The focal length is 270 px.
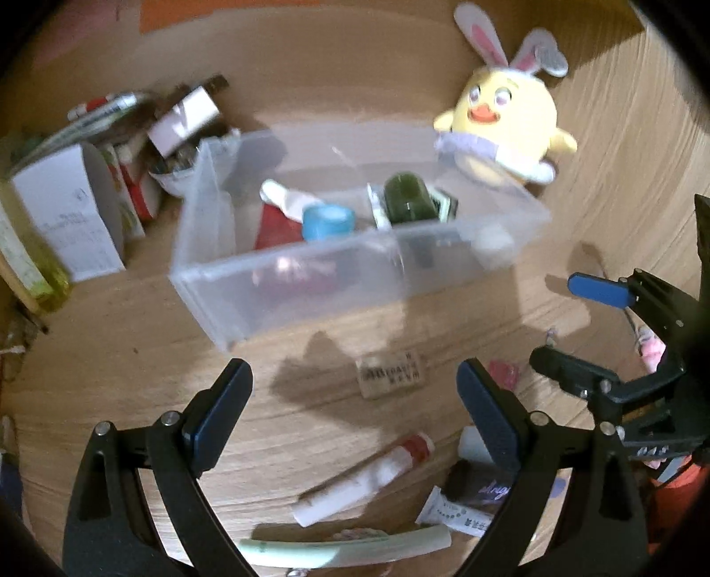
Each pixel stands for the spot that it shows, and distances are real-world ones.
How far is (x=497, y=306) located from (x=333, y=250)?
15.7cm

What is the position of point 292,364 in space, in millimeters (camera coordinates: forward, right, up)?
(164, -39, -48)

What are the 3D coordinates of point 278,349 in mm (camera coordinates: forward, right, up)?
(169, -50, -41)

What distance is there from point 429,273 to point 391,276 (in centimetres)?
3.2

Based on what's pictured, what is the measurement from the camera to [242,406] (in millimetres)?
93

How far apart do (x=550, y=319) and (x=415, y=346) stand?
0.468 ft

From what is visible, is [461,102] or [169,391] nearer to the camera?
[169,391]

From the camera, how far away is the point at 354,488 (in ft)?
0.357

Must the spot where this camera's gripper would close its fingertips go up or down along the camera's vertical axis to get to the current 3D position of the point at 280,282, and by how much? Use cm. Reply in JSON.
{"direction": "up", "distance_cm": 3.7}

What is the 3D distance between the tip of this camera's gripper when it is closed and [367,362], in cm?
3.2

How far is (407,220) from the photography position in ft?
0.706

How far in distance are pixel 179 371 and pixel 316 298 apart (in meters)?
0.108

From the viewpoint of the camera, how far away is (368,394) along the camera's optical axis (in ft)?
0.481

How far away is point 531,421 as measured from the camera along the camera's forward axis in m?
0.061

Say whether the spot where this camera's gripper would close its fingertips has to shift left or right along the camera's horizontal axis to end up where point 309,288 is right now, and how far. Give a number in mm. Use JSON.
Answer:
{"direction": "left", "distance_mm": 24}

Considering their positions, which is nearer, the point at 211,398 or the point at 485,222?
the point at 211,398

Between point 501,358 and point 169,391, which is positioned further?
point 501,358

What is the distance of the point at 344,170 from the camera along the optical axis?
10.45 inches

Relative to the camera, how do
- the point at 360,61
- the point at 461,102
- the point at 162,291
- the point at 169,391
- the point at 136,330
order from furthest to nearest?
the point at 461,102, the point at 360,61, the point at 162,291, the point at 136,330, the point at 169,391

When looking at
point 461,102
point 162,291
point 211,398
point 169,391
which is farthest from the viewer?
point 461,102

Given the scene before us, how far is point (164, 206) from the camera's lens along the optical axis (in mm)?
245

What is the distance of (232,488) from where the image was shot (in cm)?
11.0

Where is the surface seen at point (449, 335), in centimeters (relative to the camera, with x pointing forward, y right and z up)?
(18.7, 6.9, -3.5)

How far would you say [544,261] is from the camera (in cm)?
25.3

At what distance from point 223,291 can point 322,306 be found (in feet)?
0.221

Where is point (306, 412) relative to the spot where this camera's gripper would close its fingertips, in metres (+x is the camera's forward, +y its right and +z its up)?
(0.016, -0.028, -0.038)

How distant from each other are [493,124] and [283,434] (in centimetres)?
36.7
